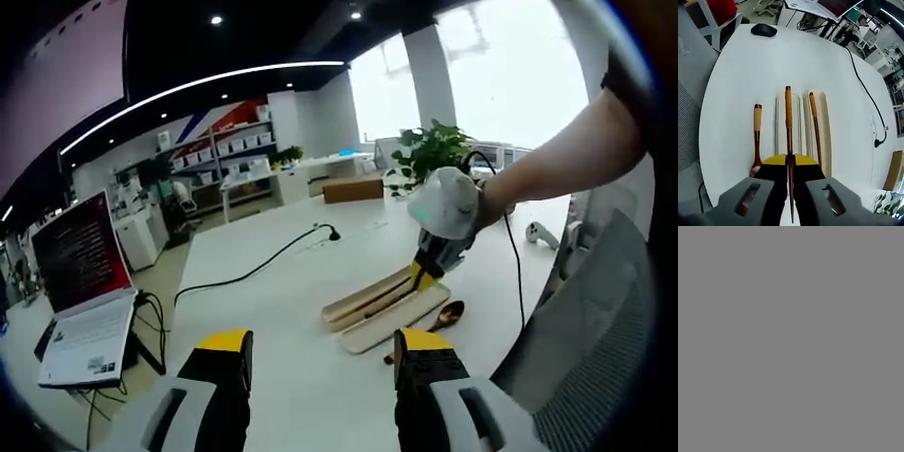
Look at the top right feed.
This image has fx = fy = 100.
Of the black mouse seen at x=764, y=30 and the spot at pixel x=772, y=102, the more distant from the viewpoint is the black mouse seen at x=764, y=30.
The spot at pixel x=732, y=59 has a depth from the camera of 21.2 centimeters.
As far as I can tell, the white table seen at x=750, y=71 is 22.1 centimeters from the camera.
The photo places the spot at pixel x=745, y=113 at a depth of 19.3 centimeters.
